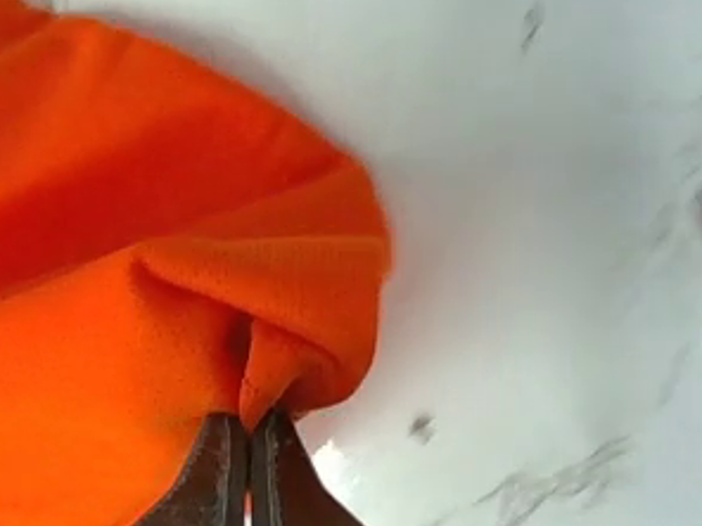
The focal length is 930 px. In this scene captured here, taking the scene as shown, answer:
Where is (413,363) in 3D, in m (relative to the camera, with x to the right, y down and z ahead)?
(0.015, 0.024, 0.224)

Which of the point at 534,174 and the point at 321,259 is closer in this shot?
the point at 321,259

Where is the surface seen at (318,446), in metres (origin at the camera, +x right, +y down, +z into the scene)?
(-0.008, 0.046, 0.233)

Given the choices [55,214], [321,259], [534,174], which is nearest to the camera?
[321,259]

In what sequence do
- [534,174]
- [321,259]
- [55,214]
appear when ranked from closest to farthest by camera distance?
[321,259] → [534,174] → [55,214]

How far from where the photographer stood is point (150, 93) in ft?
0.741

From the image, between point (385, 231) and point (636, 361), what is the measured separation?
0.063 meters

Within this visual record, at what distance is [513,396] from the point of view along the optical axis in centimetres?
21.8

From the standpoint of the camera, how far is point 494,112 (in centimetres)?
21.3

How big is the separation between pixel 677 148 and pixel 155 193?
0.121 m

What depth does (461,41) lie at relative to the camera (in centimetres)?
21.3

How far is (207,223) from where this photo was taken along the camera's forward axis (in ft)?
0.710

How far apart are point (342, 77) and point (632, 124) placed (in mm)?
65

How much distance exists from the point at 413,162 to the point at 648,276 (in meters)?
0.057

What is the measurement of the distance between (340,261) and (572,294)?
56 mm

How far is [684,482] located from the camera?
8.25 inches

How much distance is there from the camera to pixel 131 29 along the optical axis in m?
0.236

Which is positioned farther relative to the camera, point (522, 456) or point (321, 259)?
point (522, 456)

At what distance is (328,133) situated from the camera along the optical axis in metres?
0.224

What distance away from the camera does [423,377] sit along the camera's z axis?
224 millimetres

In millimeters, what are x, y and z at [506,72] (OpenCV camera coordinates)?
(34, -42, 211)

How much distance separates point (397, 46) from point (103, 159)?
0.076 m
